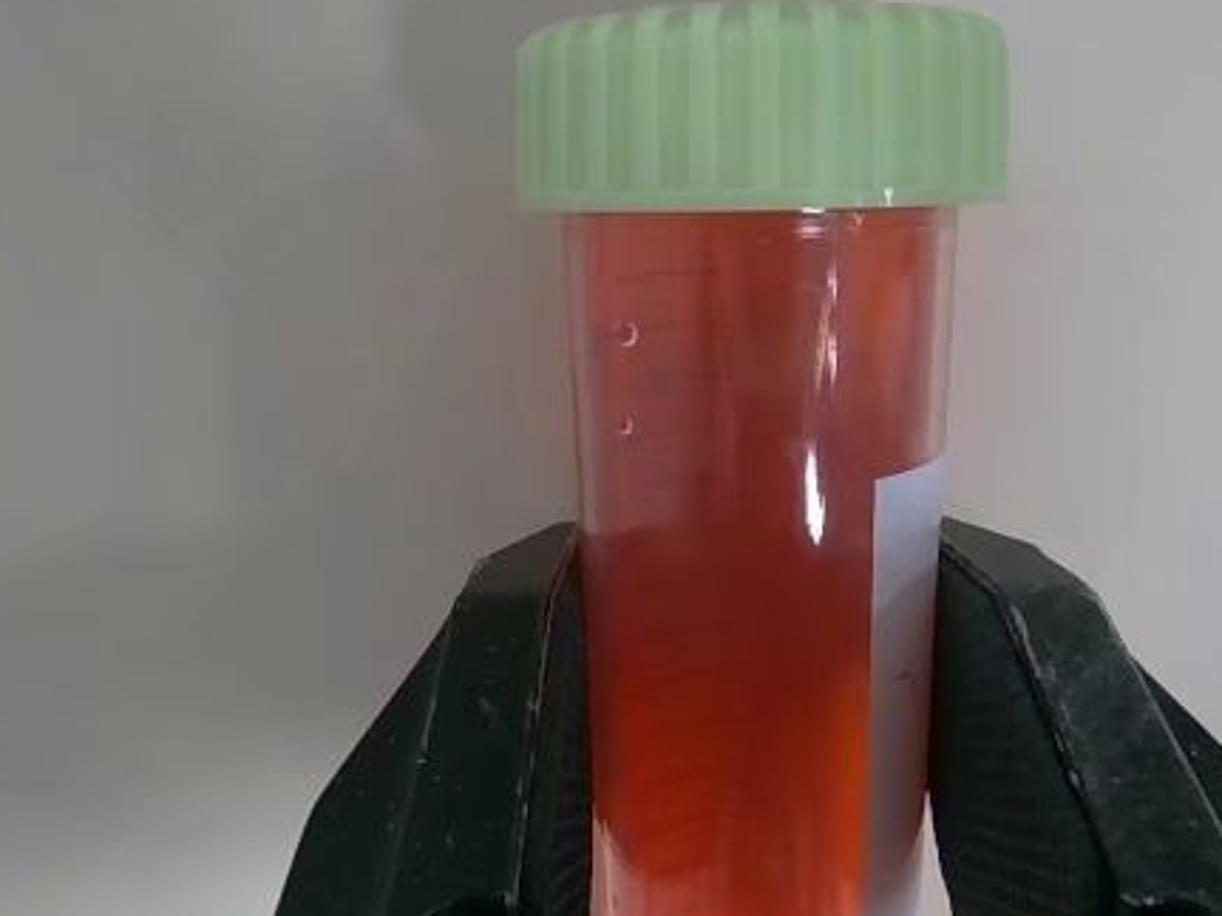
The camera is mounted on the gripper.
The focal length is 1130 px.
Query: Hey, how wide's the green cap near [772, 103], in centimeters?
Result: 1.3 cm
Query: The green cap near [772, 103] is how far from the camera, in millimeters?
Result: 72 mm
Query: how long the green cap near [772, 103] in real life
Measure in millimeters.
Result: 35 mm
